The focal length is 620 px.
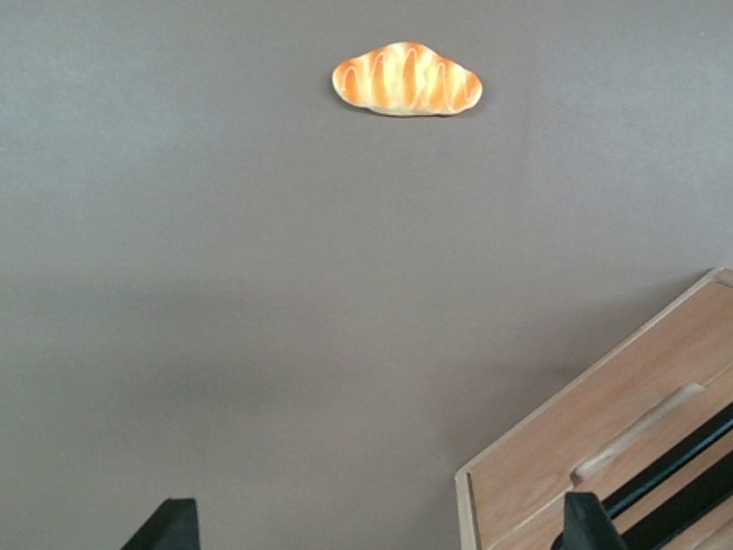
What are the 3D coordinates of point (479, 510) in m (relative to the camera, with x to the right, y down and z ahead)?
(0.098, 0.205, 0.529)

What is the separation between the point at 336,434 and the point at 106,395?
237 millimetres

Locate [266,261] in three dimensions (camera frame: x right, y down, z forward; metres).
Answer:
(-0.096, -0.013, 0.618)

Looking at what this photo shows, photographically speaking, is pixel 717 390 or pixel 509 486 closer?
pixel 717 390

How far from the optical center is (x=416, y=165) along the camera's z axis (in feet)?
1.942

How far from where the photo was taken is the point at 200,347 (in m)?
0.637

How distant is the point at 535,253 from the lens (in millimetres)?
593

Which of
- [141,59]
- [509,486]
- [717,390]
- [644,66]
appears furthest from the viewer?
[141,59]

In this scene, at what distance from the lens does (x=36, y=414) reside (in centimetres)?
66.4

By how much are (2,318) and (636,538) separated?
0.612 m

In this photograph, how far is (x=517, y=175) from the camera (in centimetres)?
58.4

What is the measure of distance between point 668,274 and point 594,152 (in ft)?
0.460

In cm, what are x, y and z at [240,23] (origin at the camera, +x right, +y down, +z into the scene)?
(-11.6, -23.4, 58.9)

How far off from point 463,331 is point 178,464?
32.4 centimetres

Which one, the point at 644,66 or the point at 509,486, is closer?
the point at 509,486

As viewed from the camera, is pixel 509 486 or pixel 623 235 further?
pixel 623 235

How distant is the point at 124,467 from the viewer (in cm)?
66.4

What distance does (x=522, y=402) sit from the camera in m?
0.614

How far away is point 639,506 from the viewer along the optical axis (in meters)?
0.374

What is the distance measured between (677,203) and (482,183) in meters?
0.190

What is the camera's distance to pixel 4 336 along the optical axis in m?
0.655

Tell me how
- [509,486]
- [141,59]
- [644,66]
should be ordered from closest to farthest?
[509,486]
[644,66]
[141,59]

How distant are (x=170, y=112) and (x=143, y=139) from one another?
0.037 m
